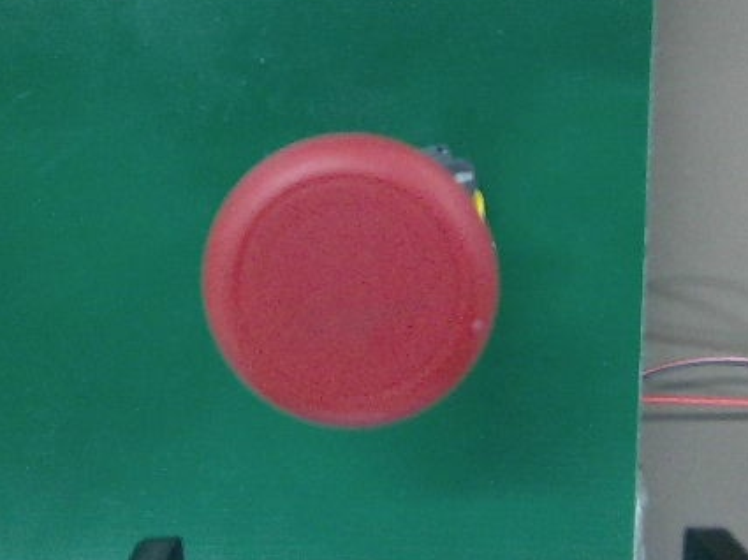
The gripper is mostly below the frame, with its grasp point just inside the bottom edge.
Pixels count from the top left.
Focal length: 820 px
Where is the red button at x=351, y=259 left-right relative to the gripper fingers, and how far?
0.014 metres to the left

